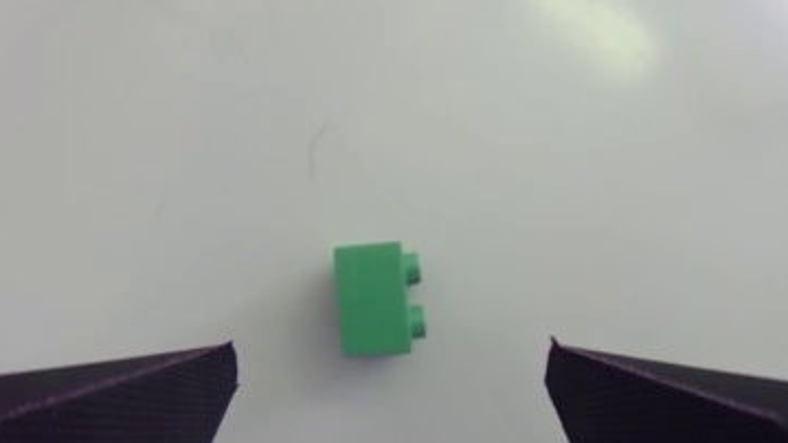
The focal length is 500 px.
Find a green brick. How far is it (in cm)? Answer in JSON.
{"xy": [378, 299], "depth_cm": 13.7}
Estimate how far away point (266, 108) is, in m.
0.178
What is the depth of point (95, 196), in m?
0.175
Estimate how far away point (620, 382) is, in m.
0.076
